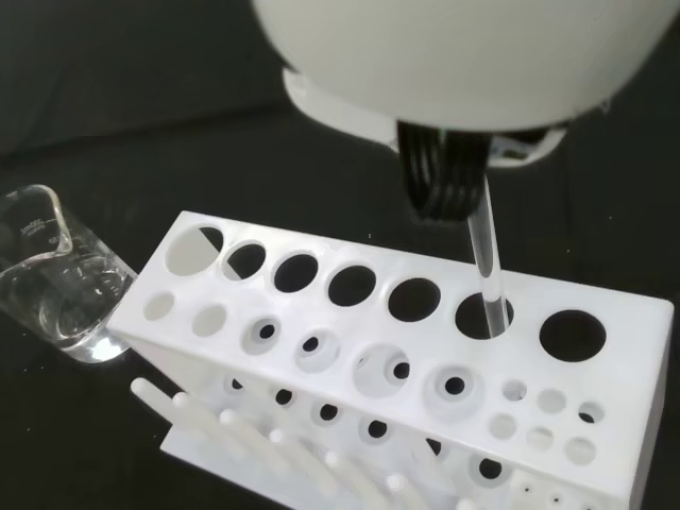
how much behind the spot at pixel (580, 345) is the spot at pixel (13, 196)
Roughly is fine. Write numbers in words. Six centimetres.
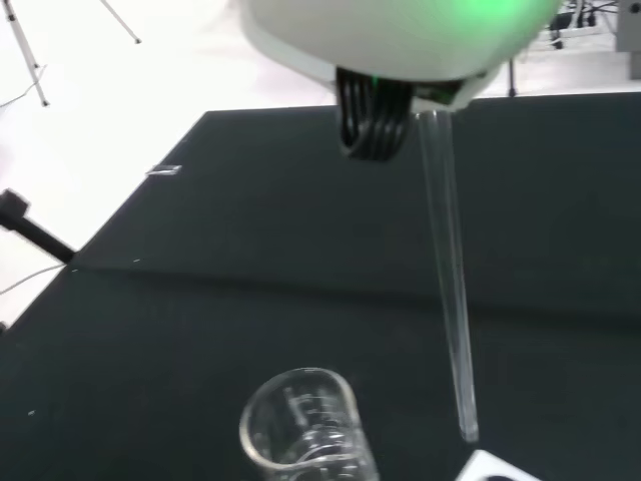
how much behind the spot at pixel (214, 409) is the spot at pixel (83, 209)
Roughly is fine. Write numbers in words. One hundred seventy-one centimetres.
